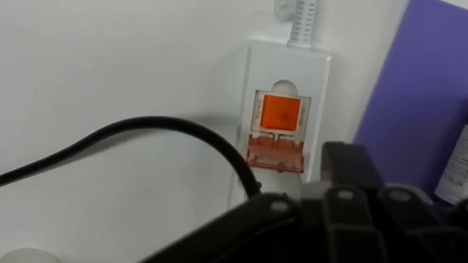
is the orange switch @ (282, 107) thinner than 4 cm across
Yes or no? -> Yes.
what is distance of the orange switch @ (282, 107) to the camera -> Approx. 28.2 cm.
